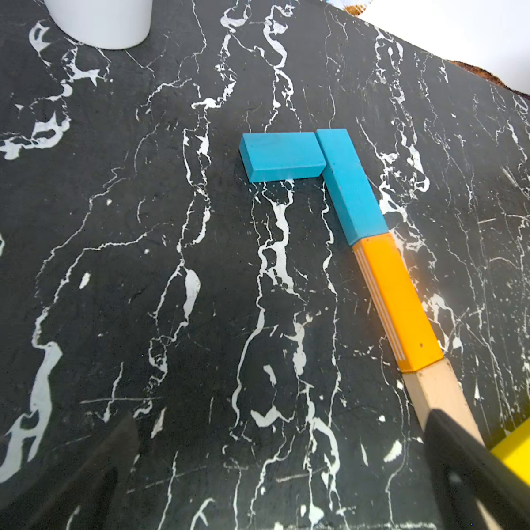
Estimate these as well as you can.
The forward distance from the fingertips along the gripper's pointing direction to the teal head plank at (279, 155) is 159 millimeters.
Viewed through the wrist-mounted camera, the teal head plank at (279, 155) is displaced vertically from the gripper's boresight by 53 millimeters up.
